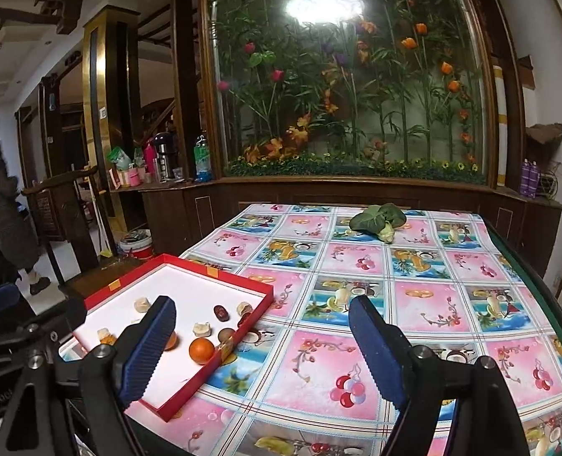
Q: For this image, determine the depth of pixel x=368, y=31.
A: Pixel x=368, y=31 sits about 1.10 m away.
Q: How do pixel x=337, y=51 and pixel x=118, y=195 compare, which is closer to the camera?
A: Pixel x=337, y=51.
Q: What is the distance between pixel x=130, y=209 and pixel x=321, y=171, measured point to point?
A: About 1.65 m, straight-line.
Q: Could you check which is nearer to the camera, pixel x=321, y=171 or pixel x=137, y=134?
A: Should be pixel x=321, y=171.
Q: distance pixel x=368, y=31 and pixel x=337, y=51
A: My estimate is 0.24 m.
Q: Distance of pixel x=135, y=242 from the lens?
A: Close to 1.77 m.
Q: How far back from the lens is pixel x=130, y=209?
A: About 1.99 m from the camera.
